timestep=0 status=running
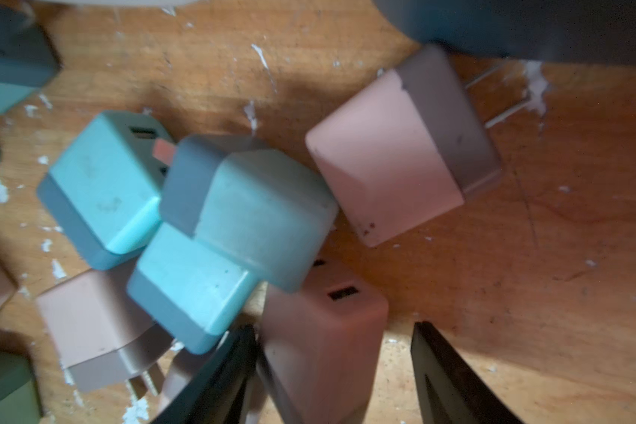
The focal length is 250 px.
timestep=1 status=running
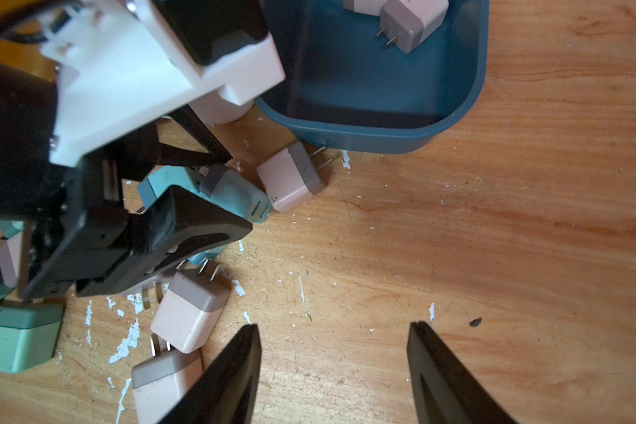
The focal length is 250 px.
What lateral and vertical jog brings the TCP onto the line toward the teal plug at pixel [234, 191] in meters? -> 0.077 left; 0.003 up
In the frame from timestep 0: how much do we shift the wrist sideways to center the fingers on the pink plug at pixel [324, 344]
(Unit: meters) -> 0.003 left
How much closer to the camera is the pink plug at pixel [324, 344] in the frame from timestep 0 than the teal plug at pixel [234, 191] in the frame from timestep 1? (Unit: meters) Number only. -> 0.120
